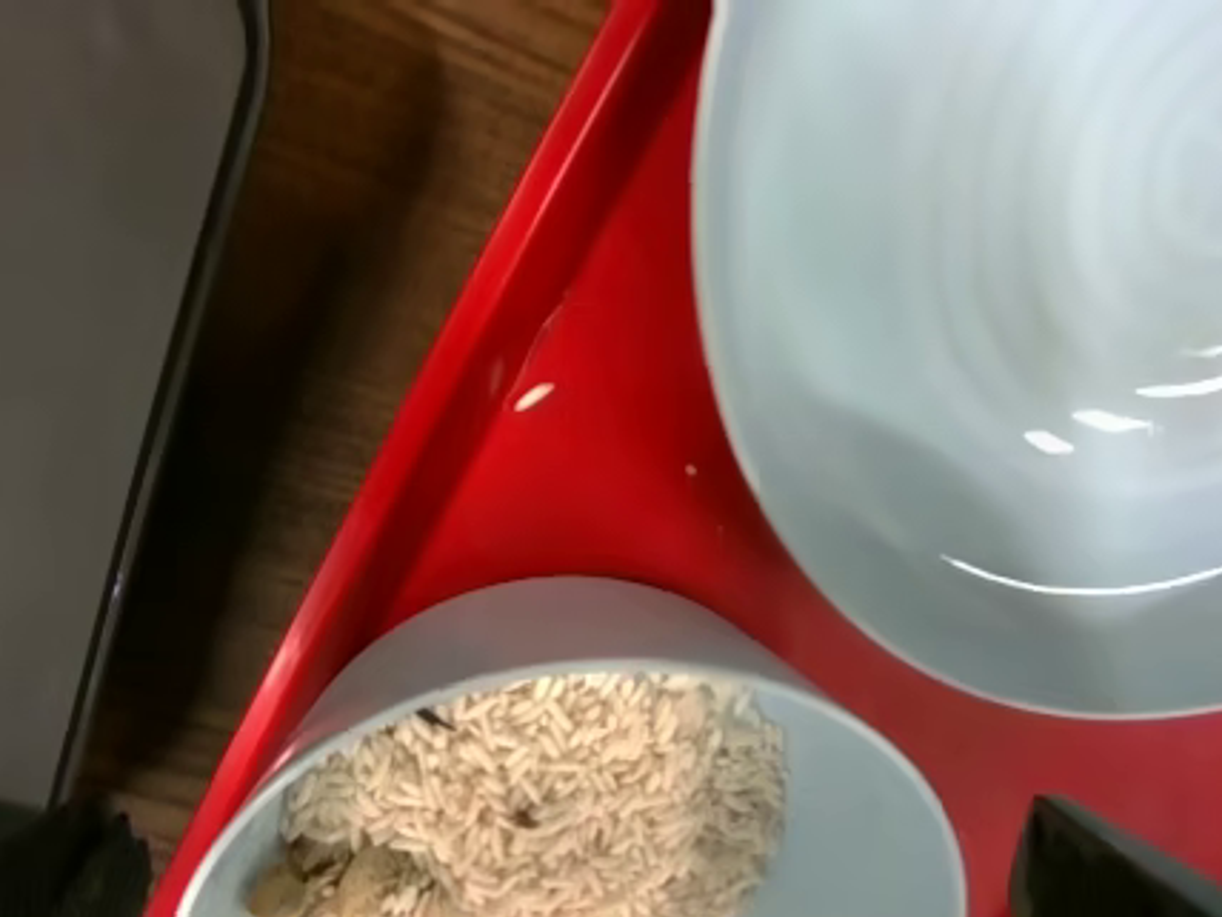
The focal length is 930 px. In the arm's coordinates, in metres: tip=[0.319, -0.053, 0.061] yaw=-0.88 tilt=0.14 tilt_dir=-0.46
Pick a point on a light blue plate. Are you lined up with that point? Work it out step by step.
Light blue plate: pixel (1092, 318)
Going straight down, the gripper lands at: (534, 648)
Error right in the image ≈ 0.096 m
Error up in the image ≈ 0.040 m
Image right, in the arm's axes = (cos(yaw), sin(yaw)) = (cos(-0.88), sin(-0.88)) = (0.637, -0.771)
Image up, in the arm's axes = (-sin(yaw), cos(yaw)) = (0.771, 0.637)
Move = error right · image right + error up · image up = 0.096 · (0.637, -0.771) + 0.040 · (0.771, 0.637) = (0.092, -0.049) m
Goal = tip + move = (0.319, -0.053) + (0.092, -0.049) = (0.411, -0.102) m
Length of the move = √(0.092² + (-0.049)²) = 0.104 m
Lined up (within 0.02 m)? 0.104 ≥ 0.02, so no
